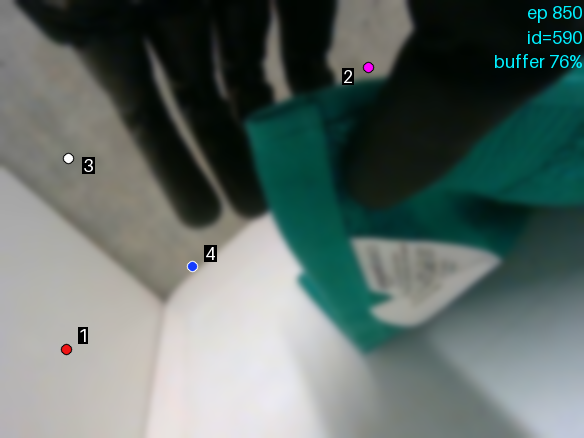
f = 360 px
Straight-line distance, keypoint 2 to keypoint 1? 69.0 centimetres
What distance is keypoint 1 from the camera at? 42.7 centimetres
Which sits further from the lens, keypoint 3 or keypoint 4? Keypoint 4
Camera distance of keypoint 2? 71.2 centimetres
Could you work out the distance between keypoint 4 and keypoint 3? 30.1 centimetres
